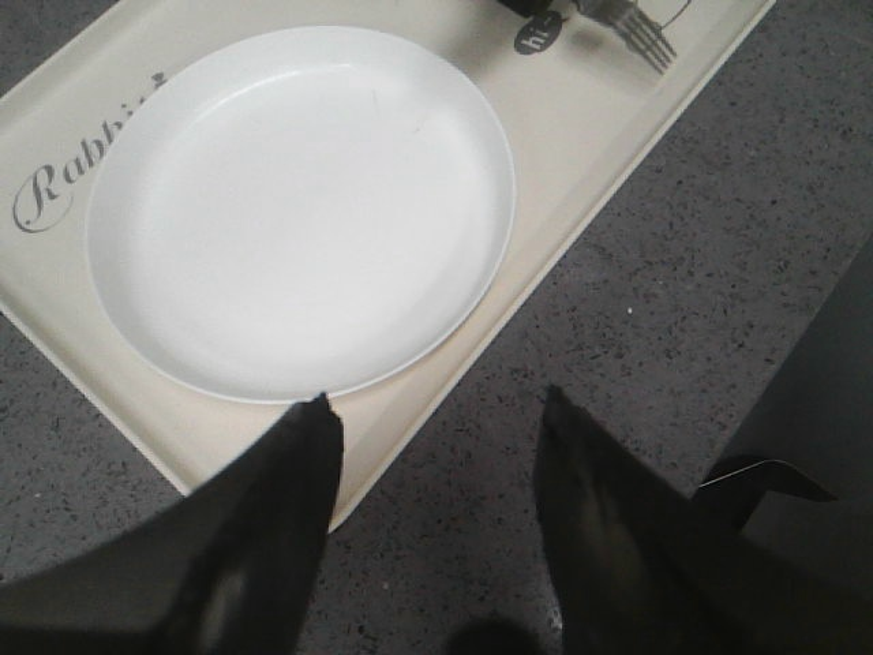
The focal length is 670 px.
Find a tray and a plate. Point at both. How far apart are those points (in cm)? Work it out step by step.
Tray: at (583, 108), depth ≈ 31.5 cm
Plate: at (302, 208), depth ≈ 30.5 cm
Gap across the image ≈ 13.9 cm
Depth gap = 31.5 − 30.5 = 1.0 cm
Distance = √(gap across the image² + depth gap²) = √(13.9² + 1.0²) = 13.9 cm
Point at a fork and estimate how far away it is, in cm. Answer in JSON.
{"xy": [637, 30], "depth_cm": 32.3}
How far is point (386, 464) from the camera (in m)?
0.249
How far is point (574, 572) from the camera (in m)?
0.099
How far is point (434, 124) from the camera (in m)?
0.316
